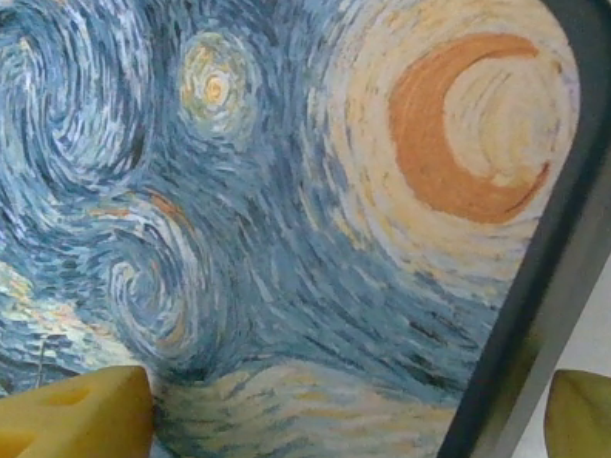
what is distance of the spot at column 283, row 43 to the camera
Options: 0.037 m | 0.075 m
0.075 m
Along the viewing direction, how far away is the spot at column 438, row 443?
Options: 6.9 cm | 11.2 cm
6.9 cm
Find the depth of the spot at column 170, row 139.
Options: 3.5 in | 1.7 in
3.5 in
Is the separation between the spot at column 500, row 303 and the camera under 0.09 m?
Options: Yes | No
Yes
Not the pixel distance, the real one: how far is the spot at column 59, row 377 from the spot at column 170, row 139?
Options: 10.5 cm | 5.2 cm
5.2 cm
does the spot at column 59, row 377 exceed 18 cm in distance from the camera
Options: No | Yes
No
